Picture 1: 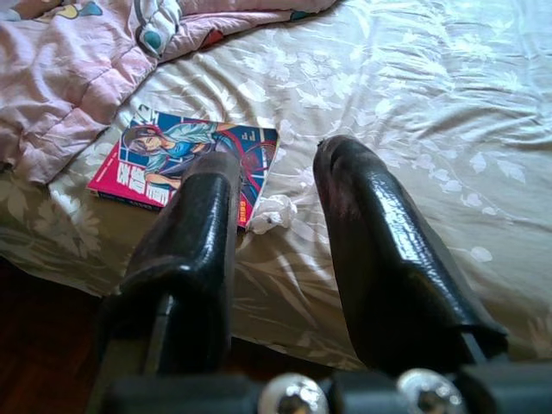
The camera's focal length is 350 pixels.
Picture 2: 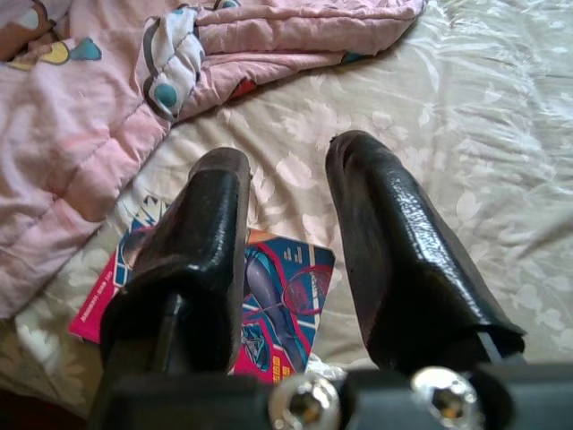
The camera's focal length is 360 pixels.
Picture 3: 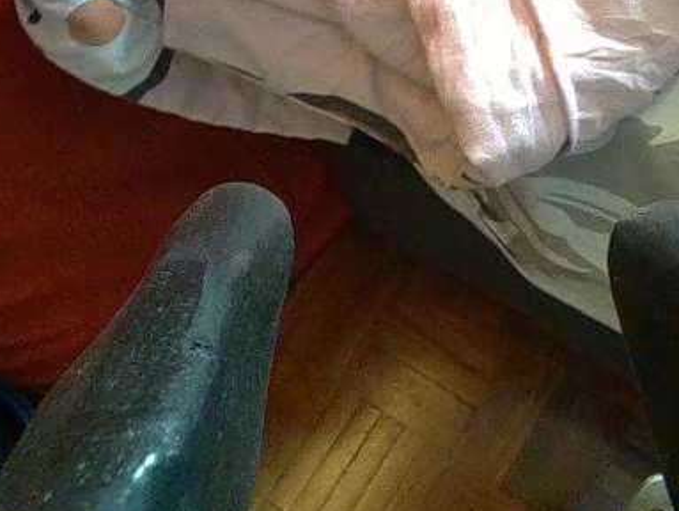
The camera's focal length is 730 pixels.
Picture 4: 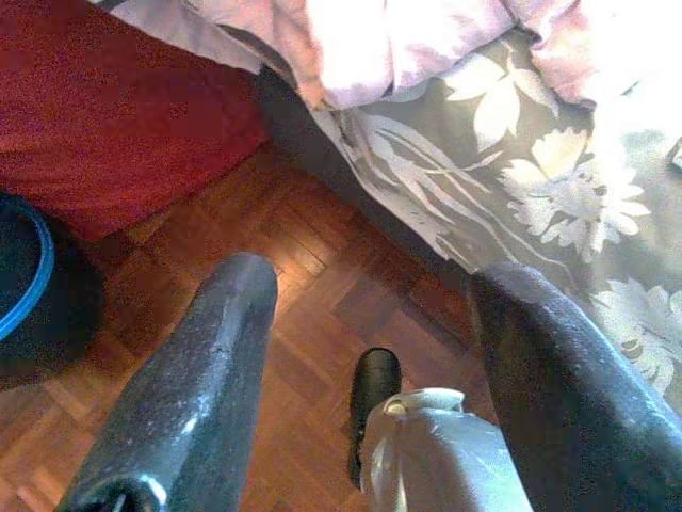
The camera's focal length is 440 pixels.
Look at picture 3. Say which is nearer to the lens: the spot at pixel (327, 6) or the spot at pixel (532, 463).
I'd say the spot at pixel (327, 6).
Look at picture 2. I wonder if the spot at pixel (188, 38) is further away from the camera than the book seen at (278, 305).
Yes
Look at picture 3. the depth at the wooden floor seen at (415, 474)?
It's about 70.1 cm away.
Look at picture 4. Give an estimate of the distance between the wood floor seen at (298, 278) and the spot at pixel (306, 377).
About 15.6 cm.
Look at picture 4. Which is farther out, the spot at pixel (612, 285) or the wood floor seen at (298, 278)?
It's the wood floor seen at (298, 278).
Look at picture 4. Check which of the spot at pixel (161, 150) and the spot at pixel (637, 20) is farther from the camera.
The spot at pixel (161, 150) is farther.
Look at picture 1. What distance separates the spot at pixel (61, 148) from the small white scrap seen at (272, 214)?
Close to 29.8 cm.
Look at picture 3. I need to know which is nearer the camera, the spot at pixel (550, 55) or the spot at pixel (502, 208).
The spot at pixel (550, 55), it seems.
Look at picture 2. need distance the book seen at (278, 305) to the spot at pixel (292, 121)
The distance is about 26.3 cm.
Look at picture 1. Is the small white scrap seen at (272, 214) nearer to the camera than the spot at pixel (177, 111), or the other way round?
Going with the small white scrap seen at (272, 214).
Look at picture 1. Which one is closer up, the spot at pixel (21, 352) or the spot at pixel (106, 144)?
The spot at pixel (106, 144) is nearer the lens.
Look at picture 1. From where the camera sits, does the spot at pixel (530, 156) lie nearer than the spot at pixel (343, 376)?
No
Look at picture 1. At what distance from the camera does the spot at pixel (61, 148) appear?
45.9 cm.
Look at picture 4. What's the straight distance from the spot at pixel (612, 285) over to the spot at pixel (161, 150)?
I'd say 54.5 cm.
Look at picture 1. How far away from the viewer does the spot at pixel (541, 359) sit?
Approximately 38.7 cm.
